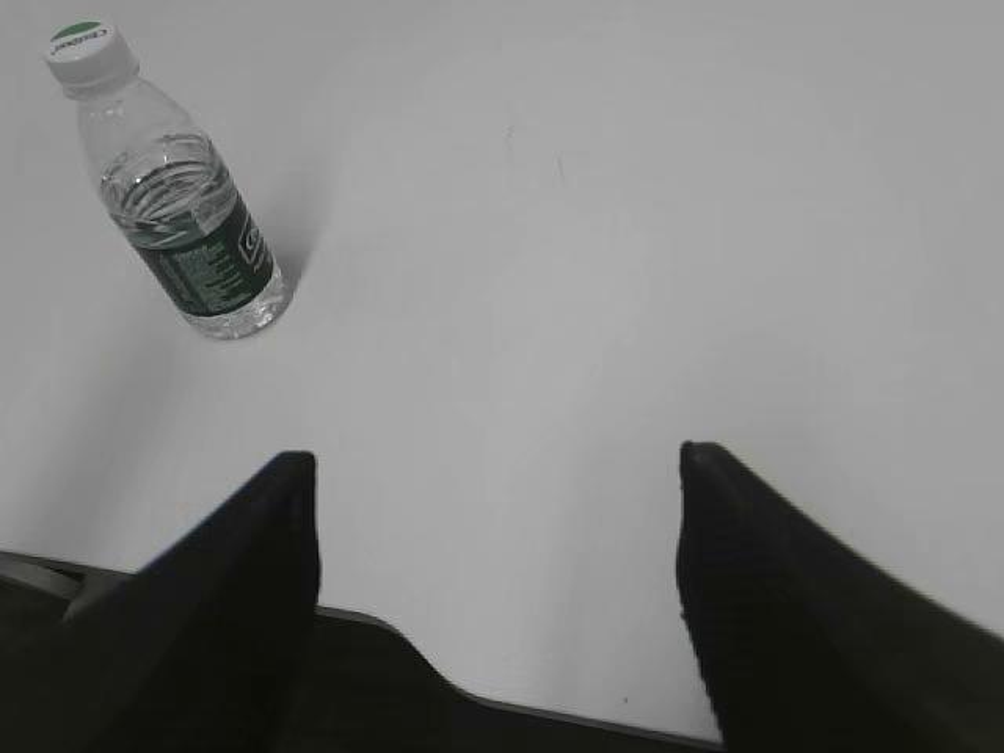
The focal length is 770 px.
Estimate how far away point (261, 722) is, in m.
0.095
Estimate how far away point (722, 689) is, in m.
0.102
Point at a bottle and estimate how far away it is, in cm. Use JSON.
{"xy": [185, 221], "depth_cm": 34.8}
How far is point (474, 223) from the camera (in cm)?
46.7
